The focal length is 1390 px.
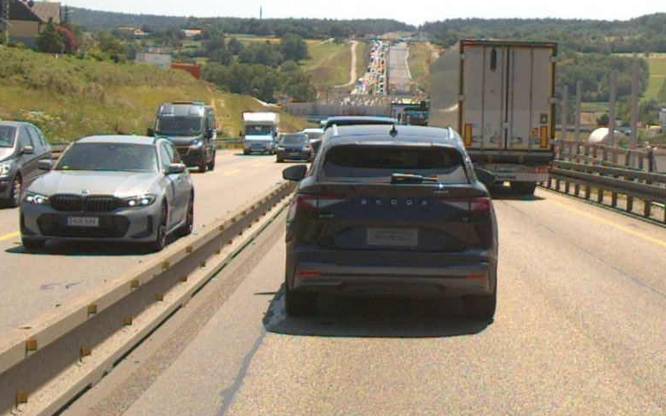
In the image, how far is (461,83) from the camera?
3653 centimetres

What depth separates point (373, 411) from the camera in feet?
26.1

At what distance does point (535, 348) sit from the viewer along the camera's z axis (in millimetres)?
10550

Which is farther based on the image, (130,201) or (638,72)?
(638,72)

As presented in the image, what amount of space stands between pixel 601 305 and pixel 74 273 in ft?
19.2

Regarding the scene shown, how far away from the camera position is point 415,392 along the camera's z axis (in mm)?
8593

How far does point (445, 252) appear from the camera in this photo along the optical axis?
431 inches

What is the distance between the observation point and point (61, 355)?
808 centimetres

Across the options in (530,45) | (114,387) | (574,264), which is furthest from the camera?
(530,45)

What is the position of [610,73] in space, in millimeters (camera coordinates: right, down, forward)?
(11895, -5495, 59177)

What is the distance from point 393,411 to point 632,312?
5.36m

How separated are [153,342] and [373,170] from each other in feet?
7.06

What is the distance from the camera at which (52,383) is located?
7.81m

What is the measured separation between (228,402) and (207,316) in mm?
3757

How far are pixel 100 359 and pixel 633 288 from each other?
24.7 feet

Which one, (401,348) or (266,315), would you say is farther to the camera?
(266,315)

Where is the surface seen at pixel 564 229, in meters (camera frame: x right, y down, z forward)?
(4.06, 0.35, 24.29)

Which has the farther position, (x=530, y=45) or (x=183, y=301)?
(x=530, y=45)

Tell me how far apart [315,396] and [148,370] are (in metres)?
1.48

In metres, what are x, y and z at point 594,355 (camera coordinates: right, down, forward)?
(1.90, 1.02, 10.09)

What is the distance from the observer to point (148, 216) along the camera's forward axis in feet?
61.0

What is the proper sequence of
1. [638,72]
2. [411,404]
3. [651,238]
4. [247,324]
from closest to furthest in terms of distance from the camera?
1. [411,404]
2. [247,324]
3. [651,238]
4. [638,72]

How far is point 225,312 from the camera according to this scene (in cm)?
1233
